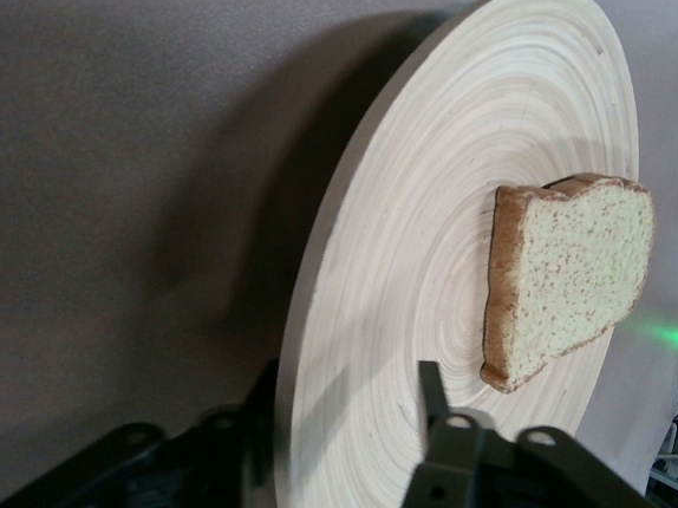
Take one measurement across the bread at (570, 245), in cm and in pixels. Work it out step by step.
Real size ≈ 11.0 cm
Edge pixels: (563, 354), (576, 176)
Size in the image = √((576 - 563)² + (354 - 176)²) = 178 px
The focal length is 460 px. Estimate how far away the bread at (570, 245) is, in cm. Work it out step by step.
Distance = focal length × real size / size in the image = 460 × 11.0 / 178 = 28.4 cm
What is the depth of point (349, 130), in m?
0.18
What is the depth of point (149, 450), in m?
0.11
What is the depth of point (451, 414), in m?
0.12
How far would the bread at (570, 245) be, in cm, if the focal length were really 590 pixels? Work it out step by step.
Distance = focal length × real size / size in the image = 590 × 11.0 / 178 = 36.5 cm
